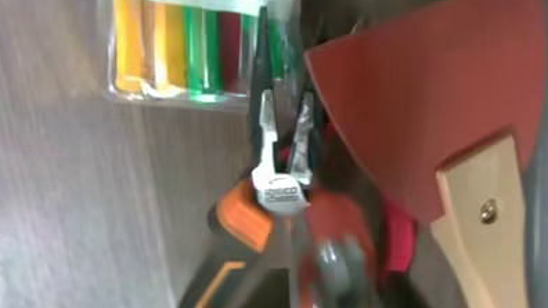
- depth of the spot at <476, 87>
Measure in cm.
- about 14.9 cm
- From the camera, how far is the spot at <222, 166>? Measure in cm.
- about 18.5 cm
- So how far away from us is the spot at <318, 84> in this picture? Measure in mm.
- about 133 mm
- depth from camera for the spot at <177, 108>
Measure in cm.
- about 17.9 cm
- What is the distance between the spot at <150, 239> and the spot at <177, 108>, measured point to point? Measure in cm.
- about 5.7 cm
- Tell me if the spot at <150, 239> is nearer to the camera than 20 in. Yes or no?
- yes
